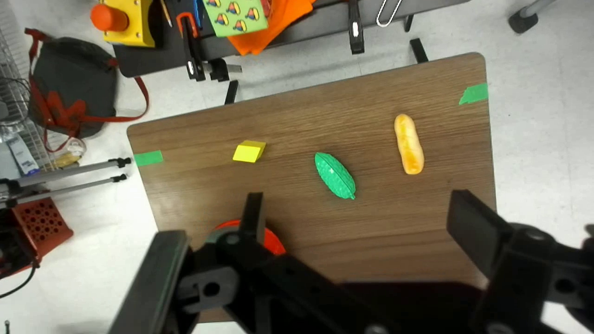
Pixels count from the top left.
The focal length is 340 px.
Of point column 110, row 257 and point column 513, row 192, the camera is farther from point column 110, row 257.
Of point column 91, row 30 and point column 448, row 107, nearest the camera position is point column 448, row 107.
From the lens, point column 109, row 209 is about 1.62 meters away.
